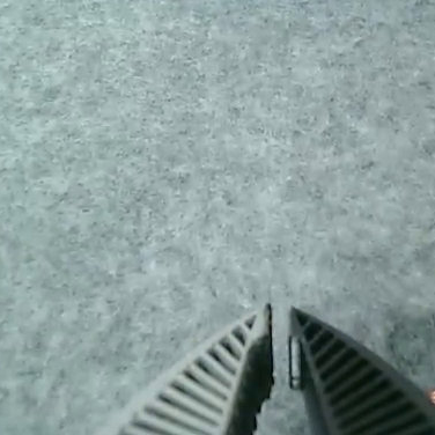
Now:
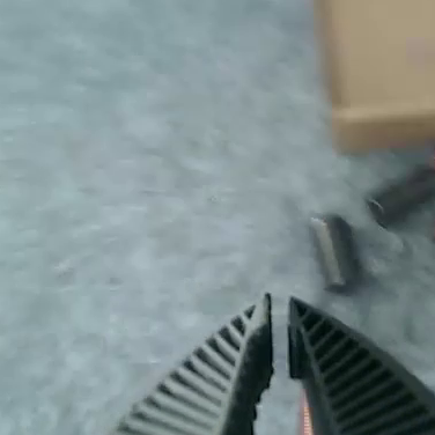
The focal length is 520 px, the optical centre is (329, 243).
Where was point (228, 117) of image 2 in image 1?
[404, 94]
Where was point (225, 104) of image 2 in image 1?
[404, 82]
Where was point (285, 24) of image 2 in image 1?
out of view
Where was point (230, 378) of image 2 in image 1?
on the gripper
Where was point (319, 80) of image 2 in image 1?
out of view
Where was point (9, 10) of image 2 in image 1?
out of view
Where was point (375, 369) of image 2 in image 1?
on the gripper
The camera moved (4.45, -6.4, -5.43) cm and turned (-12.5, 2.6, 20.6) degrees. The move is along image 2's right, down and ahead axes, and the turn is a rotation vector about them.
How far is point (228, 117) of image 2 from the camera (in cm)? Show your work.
Same point in image 1: (404, 94)
Lens distortion: small
With the camera's turn undone = (404, 94) rotated by (12.5, -2.6, -20.6) degrees = (303, -51)
Disparity in y = -51 − 117 = -168 px
Pixels from centre = -51 − 243 = -294 px
Depth = (focal length × move down − pixels from centre × move ahead) / disparity = (520 × (-6.4) − (-294) × (-5.43)) / (-168) = (-3328 − 1596.42) / (-168) = -4924.42 / (-168) = 29.3 cm
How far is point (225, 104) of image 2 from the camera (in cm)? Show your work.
Same point in image 1: (404, 82)
Lens distortion: small
With the camera's turn undone = (404, 82) rotated by (12.5, -2.6, -20.6) degrees = (298, -65)
Disparity in y = -65 − 104 = -169 px
Pixels from centre = -65 − 243 = -308 px
Depth = (focal length × move down − pixels from centre × move ahead) / disparity = (520 × (-6.4) − (-308) × (-5.43)) / (-169) = (-3328 − 1672.44) / (-169) = -5000.44 / (-169) = 29.6 cm
